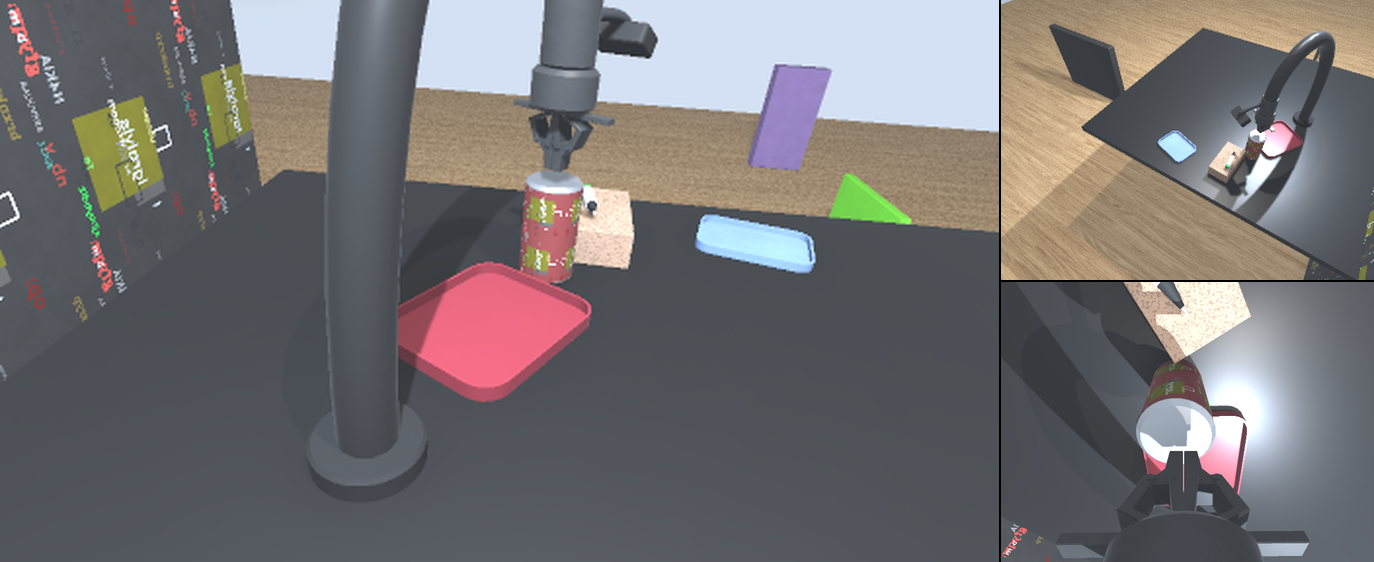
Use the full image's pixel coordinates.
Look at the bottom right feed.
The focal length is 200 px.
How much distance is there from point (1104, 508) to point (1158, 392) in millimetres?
338

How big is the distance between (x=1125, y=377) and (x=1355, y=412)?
34.0 cm

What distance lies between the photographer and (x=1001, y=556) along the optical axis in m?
0.408

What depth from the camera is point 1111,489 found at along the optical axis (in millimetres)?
367

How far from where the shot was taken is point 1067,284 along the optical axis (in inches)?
8.01

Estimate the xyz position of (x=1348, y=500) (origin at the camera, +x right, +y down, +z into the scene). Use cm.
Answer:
(33.0, 16.1, 40.8)

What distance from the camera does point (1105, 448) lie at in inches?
12.47

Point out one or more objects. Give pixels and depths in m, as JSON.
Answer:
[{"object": "can", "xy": [1176, 413], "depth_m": 0.148}]

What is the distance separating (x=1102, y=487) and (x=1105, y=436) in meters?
0.120

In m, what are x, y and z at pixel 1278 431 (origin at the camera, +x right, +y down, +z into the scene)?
(0.142, 0.015, 0.311)

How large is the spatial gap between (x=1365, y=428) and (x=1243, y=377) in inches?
8.84

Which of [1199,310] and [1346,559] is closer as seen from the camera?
[1199,310]

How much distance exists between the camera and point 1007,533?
1.423ft

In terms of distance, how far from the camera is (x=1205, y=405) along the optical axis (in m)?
0.158

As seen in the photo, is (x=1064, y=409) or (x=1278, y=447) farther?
(x=1278, y=447)

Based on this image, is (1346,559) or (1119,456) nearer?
(1119,456)

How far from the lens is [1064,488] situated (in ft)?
1.189

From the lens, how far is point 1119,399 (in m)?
0.273
